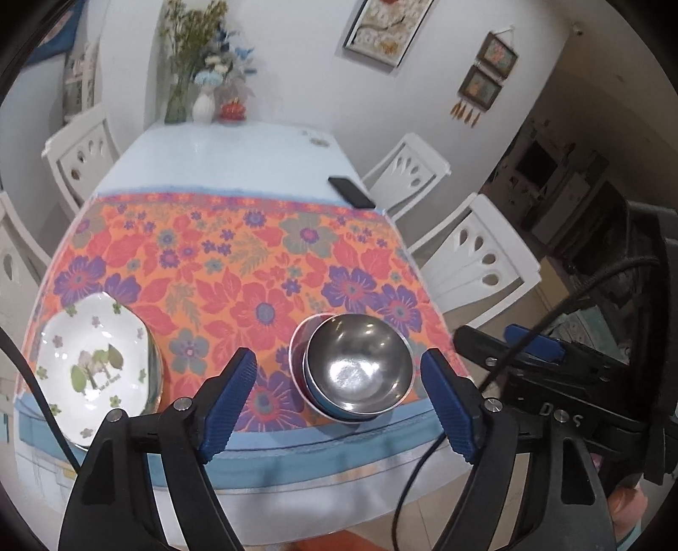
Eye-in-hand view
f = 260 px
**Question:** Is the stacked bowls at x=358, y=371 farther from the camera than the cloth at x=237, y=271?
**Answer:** No

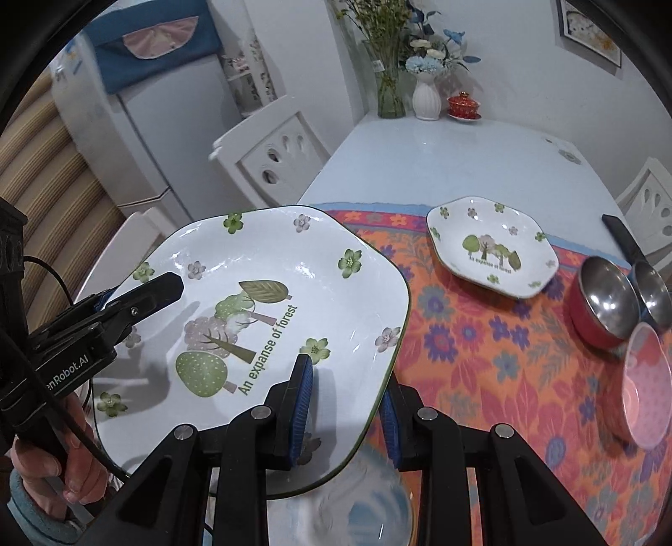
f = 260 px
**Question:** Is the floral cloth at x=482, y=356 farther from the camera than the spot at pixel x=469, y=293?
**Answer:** No

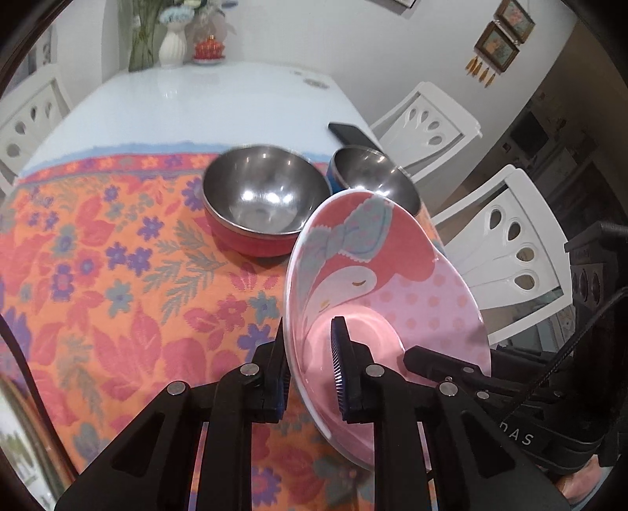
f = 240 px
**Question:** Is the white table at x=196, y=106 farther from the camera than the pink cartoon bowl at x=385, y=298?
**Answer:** Yes

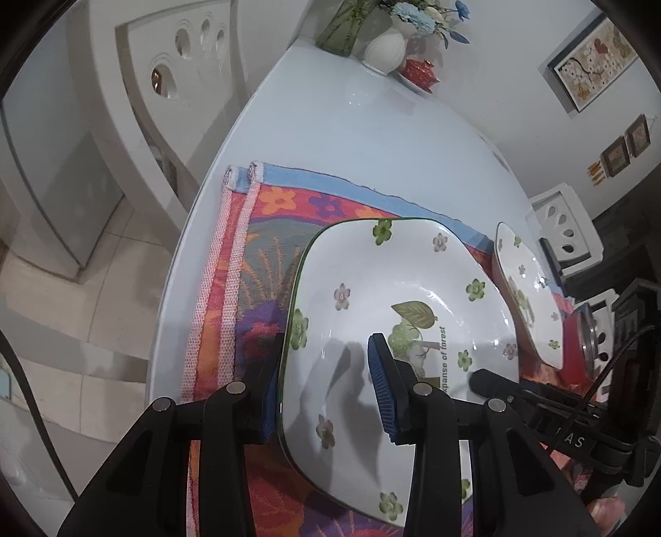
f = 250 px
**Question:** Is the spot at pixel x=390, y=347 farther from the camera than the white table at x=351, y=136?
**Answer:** No

